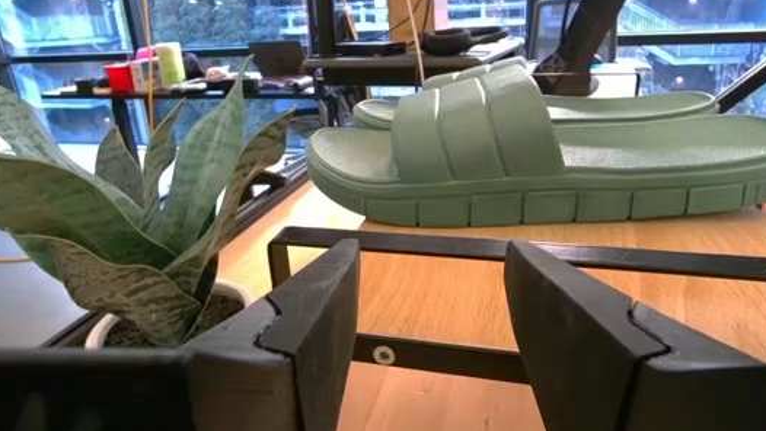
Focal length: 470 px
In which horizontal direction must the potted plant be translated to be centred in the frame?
right

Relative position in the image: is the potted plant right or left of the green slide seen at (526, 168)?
left

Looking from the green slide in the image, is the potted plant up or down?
down

